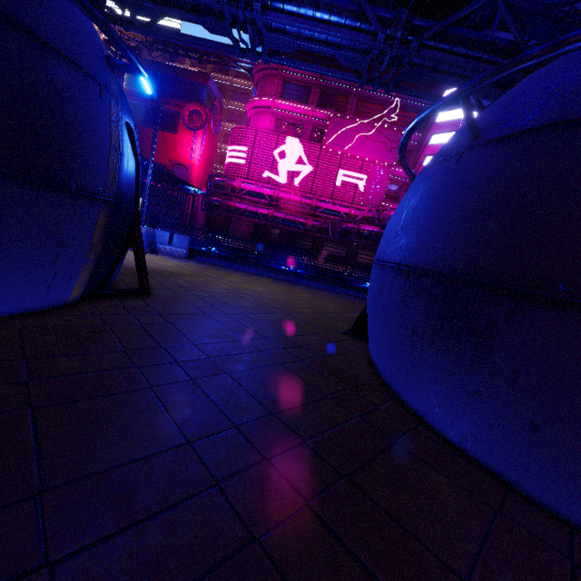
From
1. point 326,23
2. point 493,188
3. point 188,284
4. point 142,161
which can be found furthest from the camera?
point 142,161

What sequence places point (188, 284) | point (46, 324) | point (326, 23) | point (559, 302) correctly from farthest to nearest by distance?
point (326, 23)
point (188, 284)
point (46, 324)
point (559, 302)

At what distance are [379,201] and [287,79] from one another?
1993cm

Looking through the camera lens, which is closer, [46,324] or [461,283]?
[461,283]

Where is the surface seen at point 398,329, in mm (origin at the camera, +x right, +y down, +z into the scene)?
(1364, 485, 3652)

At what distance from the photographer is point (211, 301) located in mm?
6641

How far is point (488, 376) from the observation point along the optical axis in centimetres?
260

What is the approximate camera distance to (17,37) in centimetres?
297

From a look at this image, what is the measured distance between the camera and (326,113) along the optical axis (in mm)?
37562

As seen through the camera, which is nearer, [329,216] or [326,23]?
[326,23]

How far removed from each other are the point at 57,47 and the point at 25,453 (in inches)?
168

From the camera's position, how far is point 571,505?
2.27 m

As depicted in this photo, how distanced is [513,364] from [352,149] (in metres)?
40.2

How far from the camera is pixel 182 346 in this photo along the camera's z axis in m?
3.97

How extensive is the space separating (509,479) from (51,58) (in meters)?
6.43

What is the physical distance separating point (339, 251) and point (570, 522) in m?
40.1

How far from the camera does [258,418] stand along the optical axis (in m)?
2.78

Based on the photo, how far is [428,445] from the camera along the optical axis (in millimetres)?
2986

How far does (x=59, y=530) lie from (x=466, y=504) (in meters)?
2.74

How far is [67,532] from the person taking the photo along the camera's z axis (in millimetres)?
1485

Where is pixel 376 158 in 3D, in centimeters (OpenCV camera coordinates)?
(1108, -1706, 3753)

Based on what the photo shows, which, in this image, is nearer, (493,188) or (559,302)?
(559,302)

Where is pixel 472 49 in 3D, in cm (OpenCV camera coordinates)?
(579, -766, 923)
